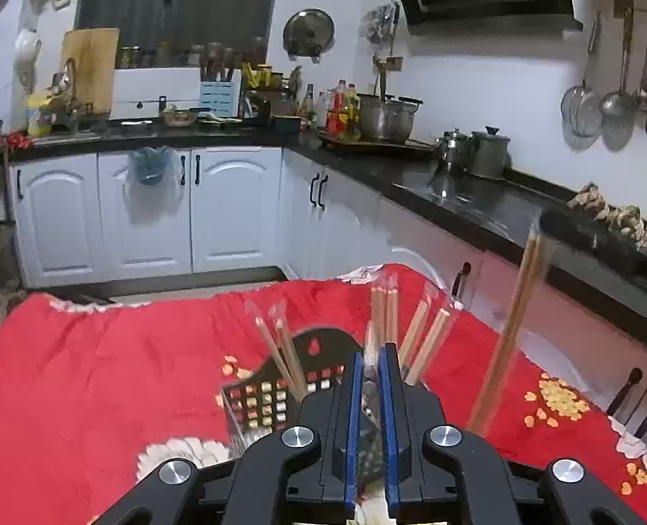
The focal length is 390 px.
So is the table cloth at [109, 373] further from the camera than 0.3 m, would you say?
yes

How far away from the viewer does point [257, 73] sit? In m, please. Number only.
1.93

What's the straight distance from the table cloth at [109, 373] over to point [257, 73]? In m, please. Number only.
1.88

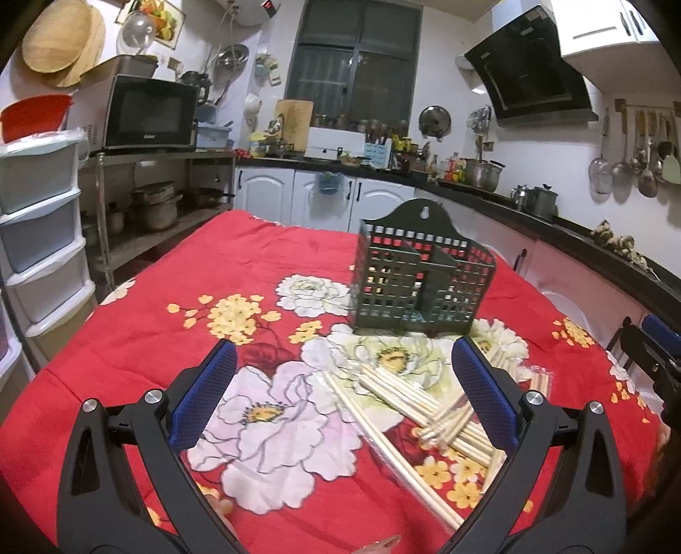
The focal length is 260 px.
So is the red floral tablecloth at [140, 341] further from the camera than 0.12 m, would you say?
yes

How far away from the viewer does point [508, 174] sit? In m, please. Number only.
1.39

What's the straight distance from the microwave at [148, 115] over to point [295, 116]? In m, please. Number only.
1.56

